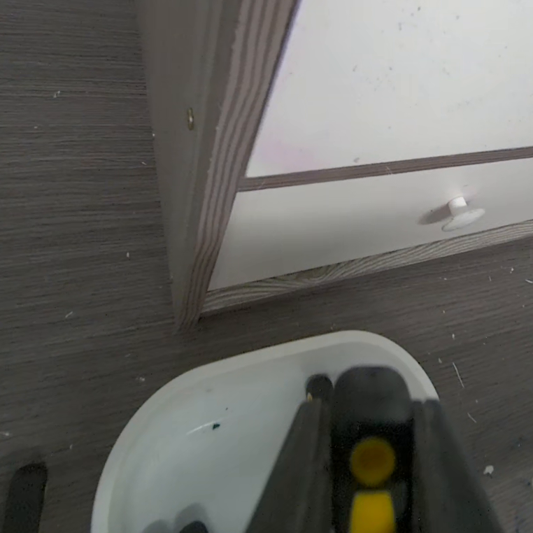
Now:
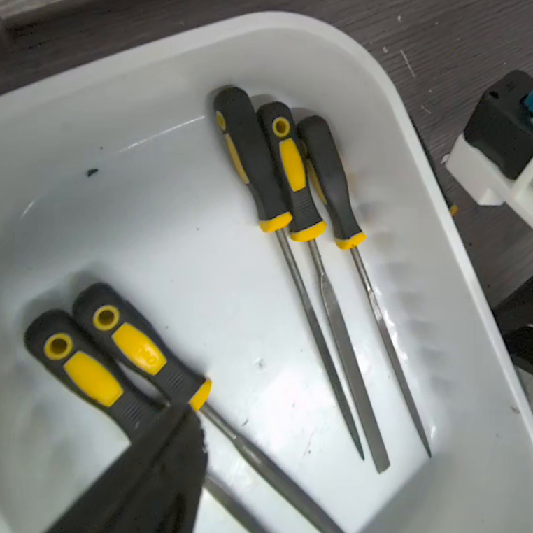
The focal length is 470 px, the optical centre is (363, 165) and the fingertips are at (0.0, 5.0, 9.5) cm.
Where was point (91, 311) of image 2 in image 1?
out of view
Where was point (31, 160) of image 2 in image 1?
[186, 411]
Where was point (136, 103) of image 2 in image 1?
[260, 380]
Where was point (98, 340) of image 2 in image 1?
out of view
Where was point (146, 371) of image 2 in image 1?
out of view
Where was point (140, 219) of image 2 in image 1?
[233, 469]
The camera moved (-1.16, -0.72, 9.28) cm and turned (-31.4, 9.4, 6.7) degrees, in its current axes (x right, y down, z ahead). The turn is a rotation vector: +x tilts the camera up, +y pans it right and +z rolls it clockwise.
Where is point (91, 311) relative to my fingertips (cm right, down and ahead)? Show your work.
Match in image 1: out of view, so can't triangulate
Depth by eye ≈ 16.8 cm
Right of the camera ≈ -9.8 cm
Down from the camera ≈ 4.9 cm
Offset = (right, down, depth) − fingertips = (-9.8, 4.9, 16.8) − (0.0, 5.0, 9.5) = (-9.8, -0.1, 7.3) cm
If I closed now, would that point be between the fingertips? no
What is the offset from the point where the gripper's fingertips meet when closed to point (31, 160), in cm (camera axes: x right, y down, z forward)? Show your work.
Match in image 1: (186, 411)
Lens distortion: small
Without the rotation = (186, 411) rotated by (31.4, -9.4, -6.7) degrees = (134, 162)
Disparity in x = 134 − 31 = 103 px
Pixels from centre = 134 − 363 = -229 px
Depth = (focal length × move right − pixels from centre × move ahead) / disparity = (470 × (-1.16) − (-229) × 9.28) / 103 = (-545.2 − (-2125.12)) / 103 = 1579.92 / 103 = 15.3 cm
Right of the camera = (x − centre x) × depth / focal length = (31 − 363) × 15.3 / 470 = -10.8 cm
Down from the camera = (y − centre y) × depth / focal length = (160 − 165) × 15.3 / 470 = -0.2 cm
Offset = (right, down, depth) − fingertips = (-10.8, -0.2, 15.3) − (0.0, 5.0, 9.5) = (-10.8, -5.2, 5.8) cm
If I closed now, would that point be between the fingertips? no
